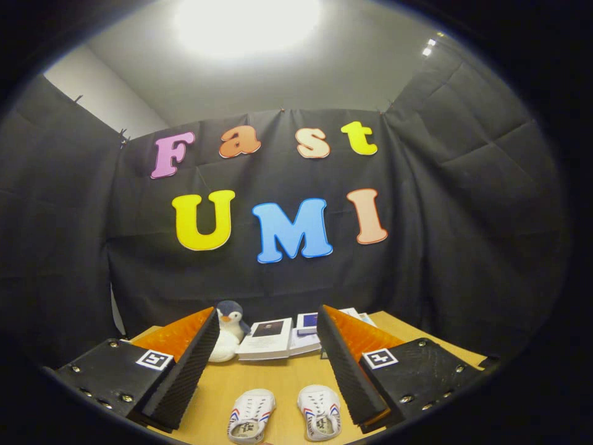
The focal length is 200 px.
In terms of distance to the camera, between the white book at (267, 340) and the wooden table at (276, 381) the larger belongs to the white book.
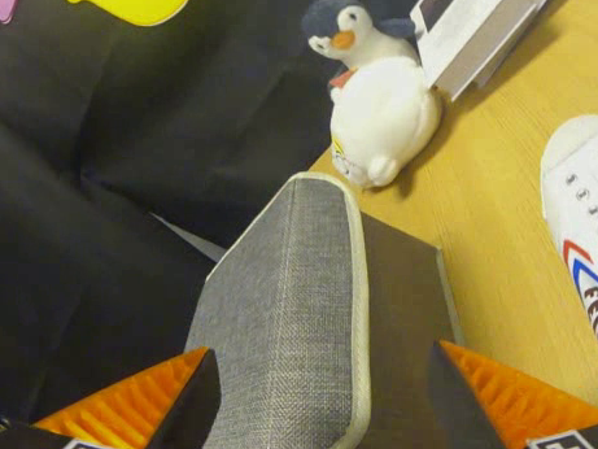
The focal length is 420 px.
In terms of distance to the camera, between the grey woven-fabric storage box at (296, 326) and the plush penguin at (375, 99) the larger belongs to the plush penguin.
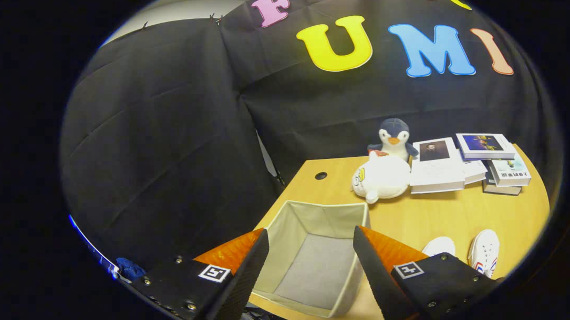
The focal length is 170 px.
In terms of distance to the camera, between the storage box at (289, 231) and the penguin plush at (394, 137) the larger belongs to the penguin plush.
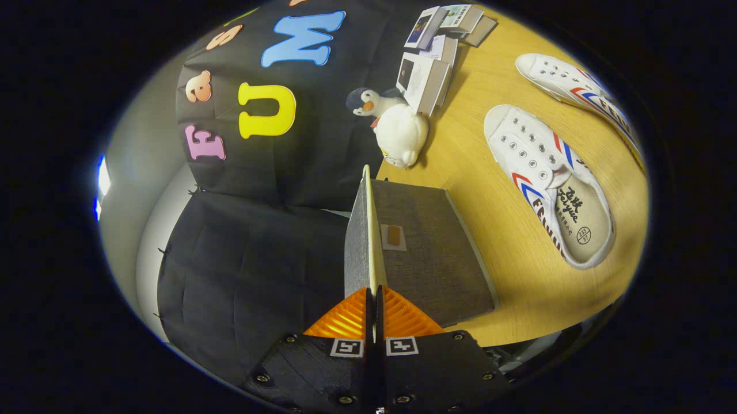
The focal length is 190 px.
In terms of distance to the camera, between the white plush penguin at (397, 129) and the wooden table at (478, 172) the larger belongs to the white plush penguin.
